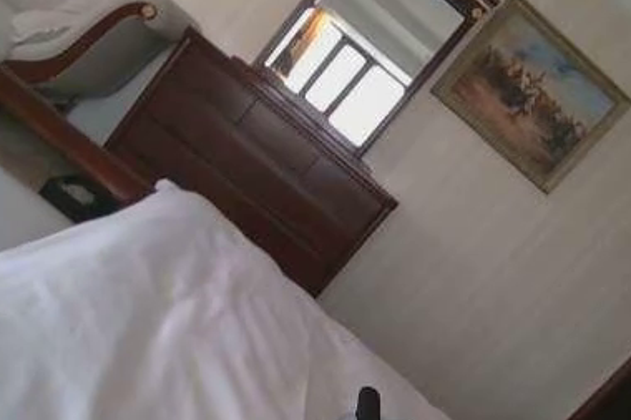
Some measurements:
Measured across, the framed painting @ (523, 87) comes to 80.0 centimetres.
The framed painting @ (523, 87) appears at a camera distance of 325.1 centimetres.
